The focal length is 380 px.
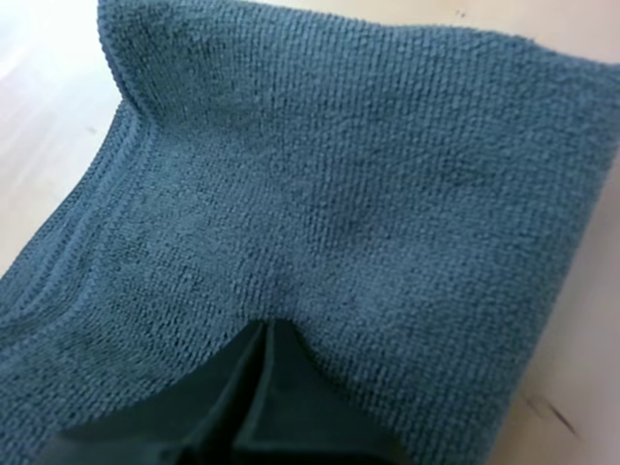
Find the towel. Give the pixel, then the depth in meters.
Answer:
[368,174], 0.107 meters

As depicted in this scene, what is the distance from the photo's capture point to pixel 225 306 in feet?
0.38

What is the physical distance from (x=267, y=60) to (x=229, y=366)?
3.43 inches

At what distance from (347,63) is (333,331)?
7.5cm

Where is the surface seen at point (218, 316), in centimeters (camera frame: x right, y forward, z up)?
(-3.0, 11.7, -2.5)

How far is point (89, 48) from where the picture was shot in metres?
0.19

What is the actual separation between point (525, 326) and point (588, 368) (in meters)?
0.02

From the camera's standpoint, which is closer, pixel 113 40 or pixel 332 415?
pixel 332 415

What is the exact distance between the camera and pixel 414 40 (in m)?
0.10

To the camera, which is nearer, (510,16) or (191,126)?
(510,16)

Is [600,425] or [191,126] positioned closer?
[600,425]

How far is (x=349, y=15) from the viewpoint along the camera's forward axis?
0.14m

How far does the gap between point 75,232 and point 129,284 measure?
39 mm

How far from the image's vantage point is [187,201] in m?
0.13

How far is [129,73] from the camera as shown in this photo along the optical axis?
134 millimetres

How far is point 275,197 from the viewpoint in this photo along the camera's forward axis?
0.12 m

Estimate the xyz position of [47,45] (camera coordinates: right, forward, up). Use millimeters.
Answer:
(-150, 209, 107)

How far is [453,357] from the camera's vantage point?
0.291 feet
